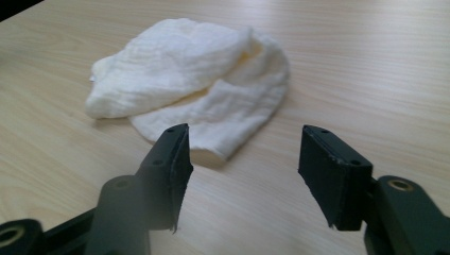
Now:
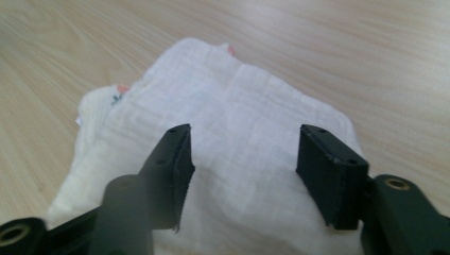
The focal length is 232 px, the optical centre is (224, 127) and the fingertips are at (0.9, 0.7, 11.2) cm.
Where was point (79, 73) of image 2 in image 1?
[85, 58]
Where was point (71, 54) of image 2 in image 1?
[78, 50]
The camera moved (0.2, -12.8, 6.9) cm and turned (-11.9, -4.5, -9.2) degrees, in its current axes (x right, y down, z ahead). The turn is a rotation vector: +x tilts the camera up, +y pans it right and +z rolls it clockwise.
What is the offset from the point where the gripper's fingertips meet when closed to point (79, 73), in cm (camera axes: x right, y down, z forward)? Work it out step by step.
Match in image 1: (85, 58)
Lens distortion: small
With the camera's turn undone = (85, 58) rotated by (11.9, 4.5, 9.2) degrees = (114, -16)
Disparity in y = -16 - 73 = -89 px
Pixels from centre = -16 - 127 = -143 px
Depth = (focal length · move down - pixels from centre · move ahead) / disparity = (232 · (-12.8) - (-143) · 6.9) / (-89) = (-2969.6 - (-986.7)) / (-89) = -1982.9 / (-89) = 22.3 cm
Right of the camera ≈ -14.2 cm
Down from the camera ≈ -5.2 cm
Offset = (right, down, depth) - fingertips = (-14.2, -5.2, 22.3) - (0.9, 0.7, 11.2) = (-15.1, -5.9, 11.1) cm
Would the fingertips close on that exact spot? no
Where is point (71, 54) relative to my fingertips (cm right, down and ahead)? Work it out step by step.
Match in image 1: (78, 50)
Lens distortion: small
With the camera's turn undone = (78, 50) rotated by (11.9, 4.5, 9.2) degrees = (107, -26)
Disparity in y = -26 - 54 = -80 px
Pixels from centre = -26 - 127 = -153 px
Depth = (focal length · move down - pixels from centre · move ahead) / disparity = (232 · (-12.8) - (-153) · 6.9) / (-80) = (-2969.6 - (-1055.7)) / (-80) = -1913.9 / (-80) = 23.9 cm
Right of the camera ≈ -16.0 cm
Down from the camera ≈ -7.6 cm
Offset = (right, down, depth) - fingertips = (-16.0, -7.6, 23.9) - (0.9, 0.7, 11.2) = (-16.9, -8.3, 12.7) cm
Would the fingertips close on that exact spot? no
